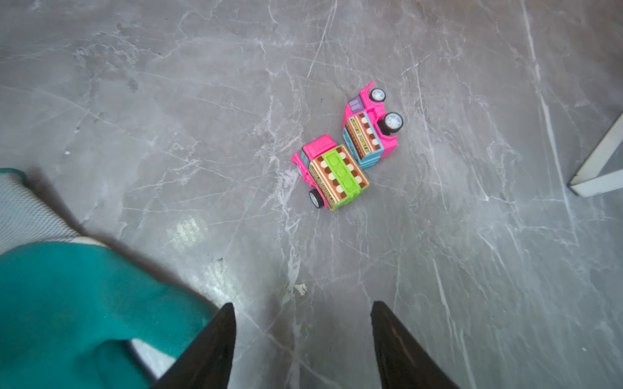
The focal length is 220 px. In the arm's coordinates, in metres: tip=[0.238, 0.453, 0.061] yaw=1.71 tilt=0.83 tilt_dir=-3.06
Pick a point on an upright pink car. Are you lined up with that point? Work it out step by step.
Upright pink car: at (332, 172)
Where the gripper would land if lowered straight down: (296, 302)
Error right in the picture ≈ 0.017 m
Error up in the picture ≈ 0.066 m
Picture right, in the arm's axes = (cos(yaw), sin(yaw)) = (cos(1.71), sin(1.71)) = (-0.139, 0.990)
Picture up, in the arm's axes = (-sin(yaw), cos(yaw)) = (-0.990, -0.139)
Move = error right × picture right + error up × picture up = 0.017 × (-0.139, 0.990) + 0.066 × (-0.990, -0.139) = (-0.068, 0.008) m
Goal = tip + move = (0.238, 0.453) + (-0.068, 0.008) = (0.170, 0.461) m
Distance to move = √((-0.068)² + 0.008²) = 0.068 m
Lined up (within 0.02 m)? 0.068 ≥ 0.02, so no
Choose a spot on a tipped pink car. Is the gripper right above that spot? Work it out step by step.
Tipped pink car: at (371, 126)
Where the gripper would land if lowered straight down: (296, 302)
Error right in the picture ≈ 0.048 m
Error up in the picture ≈ 0.101 m
Picture right, in the arm's axes = (cos(yaw), sin(yaw)) = (cos(1.71), sin(1.71)) = (-0.139, 0.990)
Picture up, in the arm's axes = (-sin(yaw), cos(yaw)) = (-0.990, -0.139)
Move = error right × picture right + error up × picture up = 0.048 × (-0.139, 0.990) + 0.101 × (-0.990, -0.139) = (-0.107, 0.033) m
Goal = tip + move = (0.238, 0.453) + (-0.107, 0.033) = (0.131, 0.486) m
Distance to move = √((-0.107)² + 0.033²) = 0.112 m
Lined up (within 0.02 m)? 0.112 ≥ 0.02, so no
